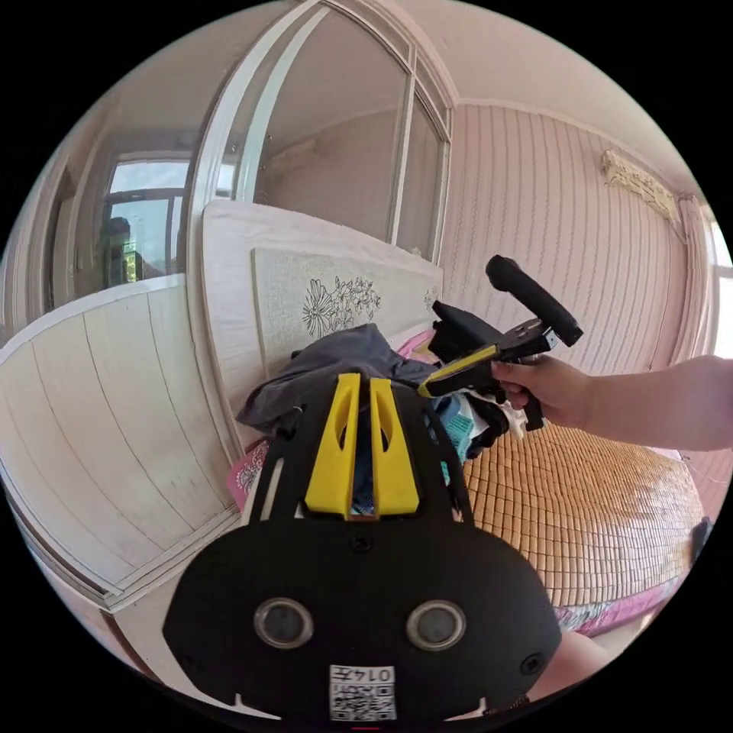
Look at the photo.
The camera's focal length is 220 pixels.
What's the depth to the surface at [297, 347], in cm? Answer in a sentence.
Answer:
From the lens, the surface at [297, 347] is about 63 centimetres away.
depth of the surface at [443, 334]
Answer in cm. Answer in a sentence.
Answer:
The range from the camera to the surface at [443, 334] is 65 centimetres.
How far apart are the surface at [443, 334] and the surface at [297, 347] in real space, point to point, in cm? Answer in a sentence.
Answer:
In the real scene, the surface at [443, 334] and the surface at [297, 347] are separated by 45 centimetres, point to point.
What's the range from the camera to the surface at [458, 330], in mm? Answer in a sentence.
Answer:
The surface at [458, 330] sits 611 millimetres from the camera.
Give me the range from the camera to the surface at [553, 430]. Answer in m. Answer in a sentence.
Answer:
The range from the camera to the surface at [553, 430] is 0.85 metres.
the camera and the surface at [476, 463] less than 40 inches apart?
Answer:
Yep
